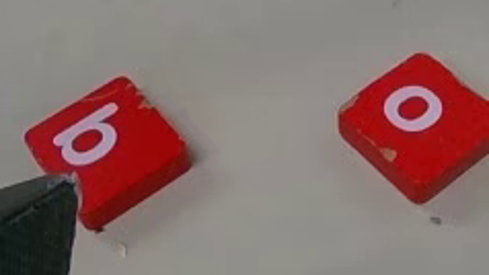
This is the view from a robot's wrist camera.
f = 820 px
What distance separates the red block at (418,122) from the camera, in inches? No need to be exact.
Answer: Approximately 8 in.
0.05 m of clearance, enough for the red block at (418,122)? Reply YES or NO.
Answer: YES
